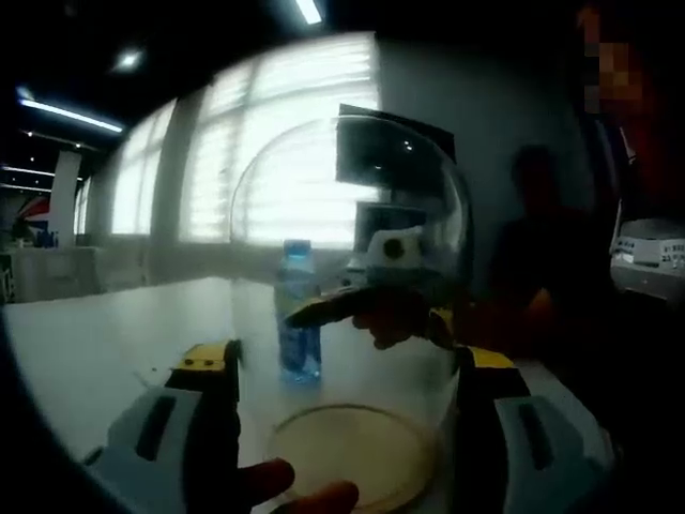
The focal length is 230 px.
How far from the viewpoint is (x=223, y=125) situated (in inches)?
64.50

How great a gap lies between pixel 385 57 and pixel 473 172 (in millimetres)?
1161

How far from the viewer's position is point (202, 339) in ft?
1.249

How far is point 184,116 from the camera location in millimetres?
1846

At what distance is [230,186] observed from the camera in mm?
1569

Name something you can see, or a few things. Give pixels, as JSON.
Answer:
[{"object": "cover", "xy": [348, 289]}, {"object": "round tan base disc", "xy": [353, 450]}, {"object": "Mizone bottle", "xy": [301, 351]}, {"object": "white tabletop", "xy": [96, 343]}]

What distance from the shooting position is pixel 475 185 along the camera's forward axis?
44.46 inches

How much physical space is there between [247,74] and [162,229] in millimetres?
1832

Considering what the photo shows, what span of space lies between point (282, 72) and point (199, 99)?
3.956ft

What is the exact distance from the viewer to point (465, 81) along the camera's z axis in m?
1.132

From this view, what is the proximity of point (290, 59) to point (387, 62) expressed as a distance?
92.5 centimetres

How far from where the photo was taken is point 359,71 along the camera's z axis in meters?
1.343

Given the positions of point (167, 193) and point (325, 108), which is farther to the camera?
point (167, 193)

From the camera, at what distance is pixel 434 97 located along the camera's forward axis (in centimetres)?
120.1

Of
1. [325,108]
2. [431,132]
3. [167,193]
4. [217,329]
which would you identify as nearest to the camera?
[217,329]

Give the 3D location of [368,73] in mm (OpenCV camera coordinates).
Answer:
(150, -1325, 1324)

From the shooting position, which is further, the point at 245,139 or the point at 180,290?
the point at 245,139

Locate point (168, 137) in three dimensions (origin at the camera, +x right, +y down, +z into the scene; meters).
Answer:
(-2.253, -1.407, 1.903)
